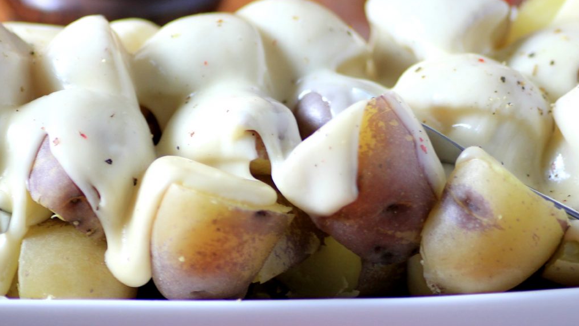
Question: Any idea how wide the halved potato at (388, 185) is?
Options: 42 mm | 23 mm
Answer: 42 mm

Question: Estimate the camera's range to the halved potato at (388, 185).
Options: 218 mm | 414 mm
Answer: 414 mm

